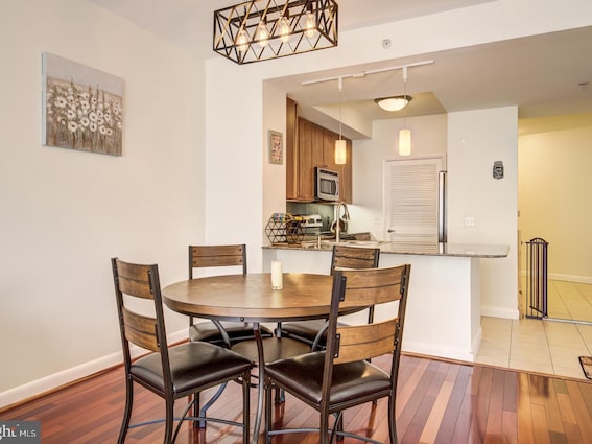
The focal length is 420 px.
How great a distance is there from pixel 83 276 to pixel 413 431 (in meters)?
2.21

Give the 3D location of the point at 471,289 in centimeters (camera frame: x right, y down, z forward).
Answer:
(128, 50, 308)

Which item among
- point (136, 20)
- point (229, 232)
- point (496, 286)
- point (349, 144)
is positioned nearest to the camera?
point (136, 20)

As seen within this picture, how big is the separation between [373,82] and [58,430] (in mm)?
3225

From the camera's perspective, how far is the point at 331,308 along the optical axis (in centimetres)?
148

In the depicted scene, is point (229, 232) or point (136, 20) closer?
point (136, 20)

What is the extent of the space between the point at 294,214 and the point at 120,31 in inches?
115

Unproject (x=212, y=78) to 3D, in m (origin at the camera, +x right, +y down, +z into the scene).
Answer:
(-0.75, -1.28, 3.82)

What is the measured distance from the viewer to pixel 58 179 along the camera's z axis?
2643 millimetres

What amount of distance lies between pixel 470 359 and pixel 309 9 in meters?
2.56

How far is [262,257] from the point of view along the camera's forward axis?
142 inches

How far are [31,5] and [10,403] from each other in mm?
2272

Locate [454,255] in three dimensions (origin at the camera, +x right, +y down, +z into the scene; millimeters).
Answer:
(1081, 227, 2868)

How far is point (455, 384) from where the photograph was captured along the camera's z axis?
8.68ft

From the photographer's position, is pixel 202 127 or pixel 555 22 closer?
pixel 555 22

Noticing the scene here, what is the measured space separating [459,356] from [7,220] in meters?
3.05

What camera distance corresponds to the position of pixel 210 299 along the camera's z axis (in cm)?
179

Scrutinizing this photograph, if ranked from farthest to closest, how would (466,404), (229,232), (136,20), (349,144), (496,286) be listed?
1. (349,144)
2. (496,286)
3. (229,232)
4. (136,20)
5. (466,404)

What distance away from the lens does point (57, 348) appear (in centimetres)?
265

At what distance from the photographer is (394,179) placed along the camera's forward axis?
600cm

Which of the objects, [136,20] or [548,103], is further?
[548,103]

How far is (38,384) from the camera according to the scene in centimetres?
252

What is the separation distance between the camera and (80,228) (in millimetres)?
2771
